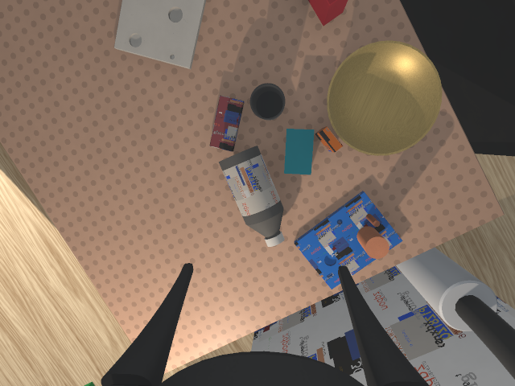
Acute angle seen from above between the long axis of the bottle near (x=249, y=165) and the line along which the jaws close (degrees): 67
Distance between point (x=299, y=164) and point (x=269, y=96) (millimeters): 120
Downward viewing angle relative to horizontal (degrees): 79
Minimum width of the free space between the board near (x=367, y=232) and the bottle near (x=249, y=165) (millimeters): 26
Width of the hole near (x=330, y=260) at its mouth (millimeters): 20
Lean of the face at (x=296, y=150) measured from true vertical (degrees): 90
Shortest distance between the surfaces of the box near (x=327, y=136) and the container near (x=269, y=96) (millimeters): 61
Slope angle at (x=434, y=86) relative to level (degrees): 59
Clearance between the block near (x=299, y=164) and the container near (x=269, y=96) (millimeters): 22
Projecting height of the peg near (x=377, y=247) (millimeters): 57
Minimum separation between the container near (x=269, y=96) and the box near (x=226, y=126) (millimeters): 17
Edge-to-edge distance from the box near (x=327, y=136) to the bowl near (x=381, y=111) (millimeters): 6
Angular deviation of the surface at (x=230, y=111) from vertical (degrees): 90
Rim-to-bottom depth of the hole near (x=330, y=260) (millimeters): 6
